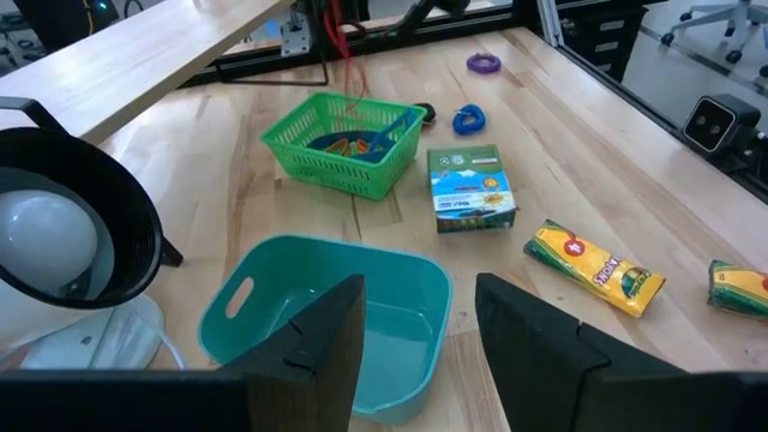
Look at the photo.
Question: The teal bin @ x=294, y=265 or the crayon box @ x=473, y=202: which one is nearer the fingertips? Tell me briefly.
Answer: Pretty sure it's the teal bin.

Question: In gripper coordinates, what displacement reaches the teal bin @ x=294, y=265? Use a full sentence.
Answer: It's 8.4 cm left, 8.4 cm down and 18.0 cm forward in the gripper's frame.

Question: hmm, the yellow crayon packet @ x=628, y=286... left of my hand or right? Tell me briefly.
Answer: For the yellow crayon packet @ x=628, y=286, it's right.

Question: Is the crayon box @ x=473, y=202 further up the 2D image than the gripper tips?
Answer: Yes.

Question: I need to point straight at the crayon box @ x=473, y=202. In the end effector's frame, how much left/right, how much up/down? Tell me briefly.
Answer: Go 6.6 cm right and 4.9 cm down.

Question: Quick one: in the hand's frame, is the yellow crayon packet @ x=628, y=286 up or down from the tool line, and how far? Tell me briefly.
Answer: The gripper should go 8.5 cm down.

